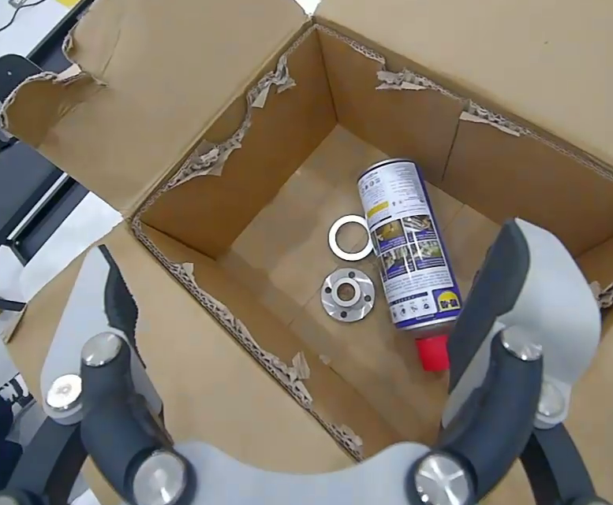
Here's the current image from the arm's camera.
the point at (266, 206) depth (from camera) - 17.6 in
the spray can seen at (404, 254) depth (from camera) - 13.4 in
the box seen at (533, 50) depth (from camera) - 9.5 in
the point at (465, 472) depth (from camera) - 2.4 in
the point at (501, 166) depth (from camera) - 11.5 in
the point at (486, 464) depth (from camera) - 2.5 in
